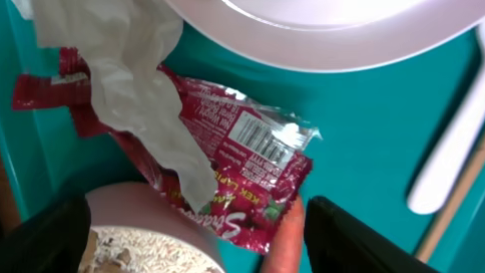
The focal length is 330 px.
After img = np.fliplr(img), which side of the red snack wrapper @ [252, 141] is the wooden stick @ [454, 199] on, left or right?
Left
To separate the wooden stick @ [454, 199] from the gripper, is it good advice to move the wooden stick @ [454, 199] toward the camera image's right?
Yes
